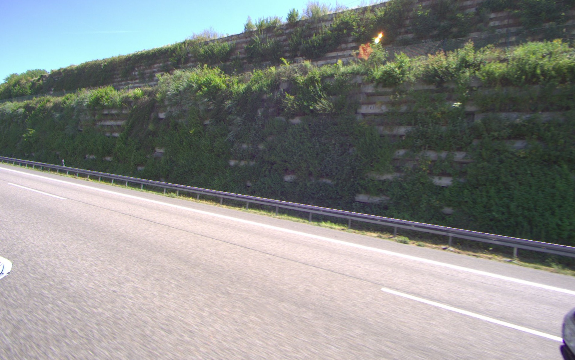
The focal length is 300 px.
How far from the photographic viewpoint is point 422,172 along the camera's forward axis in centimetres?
1452

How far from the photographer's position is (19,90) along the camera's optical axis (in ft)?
200

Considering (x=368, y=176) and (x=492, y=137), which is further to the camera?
(x=368, y=176)

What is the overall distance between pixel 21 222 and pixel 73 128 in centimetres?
3495

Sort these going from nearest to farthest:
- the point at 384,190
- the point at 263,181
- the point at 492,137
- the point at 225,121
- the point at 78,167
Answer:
the point at 492,137, the point at 384,190, the point at 263,181, the point at 225,121, the point at 78,167

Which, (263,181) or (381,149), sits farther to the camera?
(263,181)

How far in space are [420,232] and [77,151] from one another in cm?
3574

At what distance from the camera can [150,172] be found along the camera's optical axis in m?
25.2

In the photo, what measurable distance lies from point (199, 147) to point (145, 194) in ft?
20.0

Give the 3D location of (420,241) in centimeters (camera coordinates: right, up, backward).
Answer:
(560, -220, -1256)

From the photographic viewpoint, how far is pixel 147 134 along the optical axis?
2701 centimetres

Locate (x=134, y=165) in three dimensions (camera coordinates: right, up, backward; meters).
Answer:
(-14.02, 2.01, -26.79)

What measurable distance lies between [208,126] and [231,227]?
15.5 m

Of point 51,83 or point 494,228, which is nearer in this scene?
point 494,228

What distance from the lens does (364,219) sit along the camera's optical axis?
12662mm

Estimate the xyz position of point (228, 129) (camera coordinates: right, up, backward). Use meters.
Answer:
(-4.52, 4.20, -22.13)

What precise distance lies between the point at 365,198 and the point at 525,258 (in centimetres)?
707

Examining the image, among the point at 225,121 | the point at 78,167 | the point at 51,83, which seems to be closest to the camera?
the point at 225,121

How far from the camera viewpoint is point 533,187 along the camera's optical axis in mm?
12029

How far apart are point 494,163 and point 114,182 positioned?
91.7 ft

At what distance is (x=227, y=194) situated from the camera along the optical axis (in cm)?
1678

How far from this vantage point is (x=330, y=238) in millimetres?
10062

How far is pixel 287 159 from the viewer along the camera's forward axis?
18.4 meters
